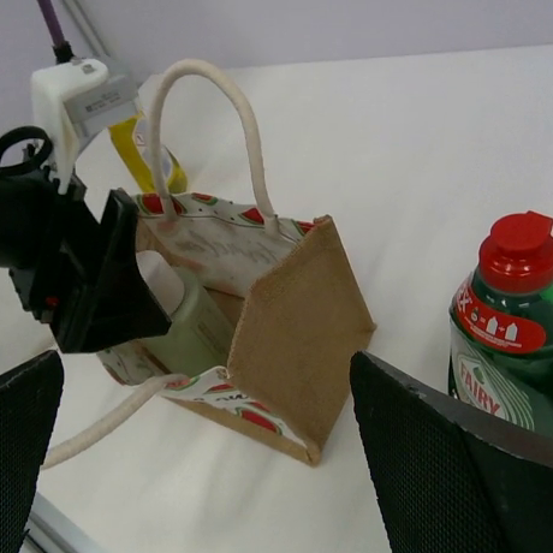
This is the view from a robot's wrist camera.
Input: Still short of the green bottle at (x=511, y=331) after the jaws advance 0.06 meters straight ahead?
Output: no
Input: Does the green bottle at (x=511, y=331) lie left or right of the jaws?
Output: right
